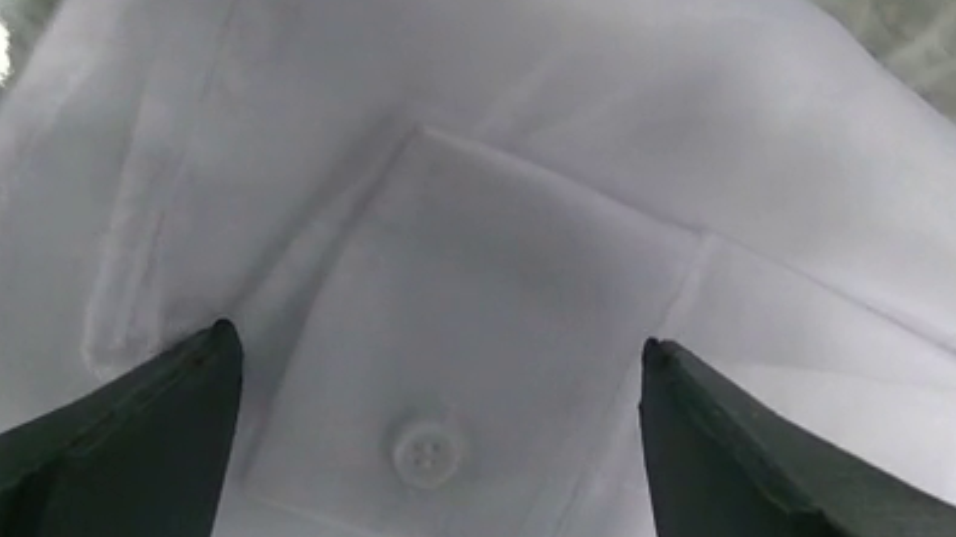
Is the white cloth at (395, 88) on the gripper's line, within 2 centimetres? no
